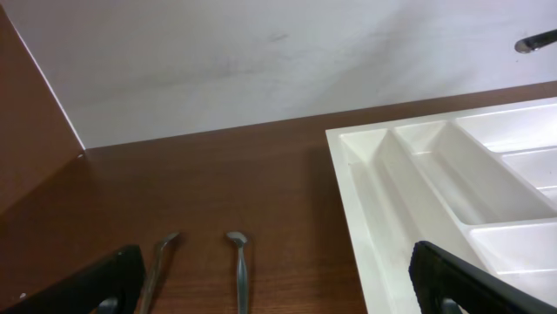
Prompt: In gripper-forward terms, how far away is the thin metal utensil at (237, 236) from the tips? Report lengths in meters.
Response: About 0.188 meters, forward only.

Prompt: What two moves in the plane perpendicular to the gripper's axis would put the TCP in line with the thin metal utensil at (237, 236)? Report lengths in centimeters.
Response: It's 5.0 centimeters to the left and 15.8 centimeters down.

